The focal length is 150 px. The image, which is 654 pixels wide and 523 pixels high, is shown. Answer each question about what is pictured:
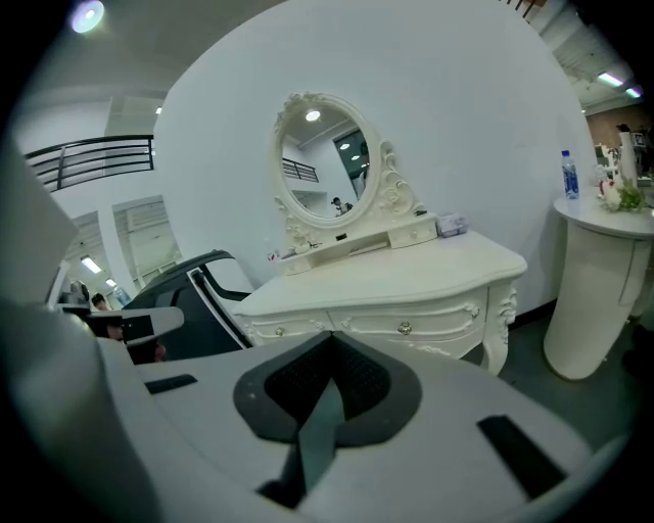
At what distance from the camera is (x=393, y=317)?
0.330 m

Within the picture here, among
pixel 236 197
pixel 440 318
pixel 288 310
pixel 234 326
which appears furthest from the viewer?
pixel 236 197

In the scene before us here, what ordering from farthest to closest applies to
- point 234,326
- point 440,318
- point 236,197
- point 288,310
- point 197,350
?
point 236,197 → point 234,326 → point 197,350 → point 288,310 → point 440,318

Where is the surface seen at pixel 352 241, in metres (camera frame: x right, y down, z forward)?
(0.090, -0.068, 0.644)

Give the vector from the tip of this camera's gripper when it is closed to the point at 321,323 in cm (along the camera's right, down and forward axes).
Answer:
(-2.0, 14.3, 33.3)

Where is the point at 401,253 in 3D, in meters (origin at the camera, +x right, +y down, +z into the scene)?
(0.240, -0.013, 0.498)

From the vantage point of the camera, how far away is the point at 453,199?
1.659ft

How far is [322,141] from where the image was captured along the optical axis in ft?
2.066

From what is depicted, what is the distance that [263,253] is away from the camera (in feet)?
3.019

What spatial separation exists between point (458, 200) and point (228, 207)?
1.290 m

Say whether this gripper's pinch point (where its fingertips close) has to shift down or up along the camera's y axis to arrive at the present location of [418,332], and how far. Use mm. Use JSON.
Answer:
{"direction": "down", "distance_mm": 123}

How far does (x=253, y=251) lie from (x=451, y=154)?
115.9 cm

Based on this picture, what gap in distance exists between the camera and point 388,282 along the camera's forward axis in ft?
1.212

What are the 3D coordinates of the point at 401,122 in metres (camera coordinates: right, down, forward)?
(0.285, -0.549, 0.471)

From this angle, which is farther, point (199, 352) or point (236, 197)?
point (236, 197)

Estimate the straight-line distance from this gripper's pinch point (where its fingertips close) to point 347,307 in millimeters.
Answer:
287

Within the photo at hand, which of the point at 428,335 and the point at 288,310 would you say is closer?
the point at 428,335

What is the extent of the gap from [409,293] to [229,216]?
1133 mm

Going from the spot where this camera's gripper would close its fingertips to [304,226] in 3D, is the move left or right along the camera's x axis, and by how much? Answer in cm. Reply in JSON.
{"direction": "left", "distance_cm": 12.8}

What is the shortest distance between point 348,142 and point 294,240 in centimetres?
54.2

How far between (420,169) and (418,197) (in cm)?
11.7

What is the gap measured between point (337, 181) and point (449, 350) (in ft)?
2.448

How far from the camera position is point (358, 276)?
18.60 inches

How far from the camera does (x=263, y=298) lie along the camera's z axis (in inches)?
23.56

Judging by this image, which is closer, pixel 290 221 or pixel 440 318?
pixel 440 318

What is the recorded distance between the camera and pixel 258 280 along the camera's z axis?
101.6 cm

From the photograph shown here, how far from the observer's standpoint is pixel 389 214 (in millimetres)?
603
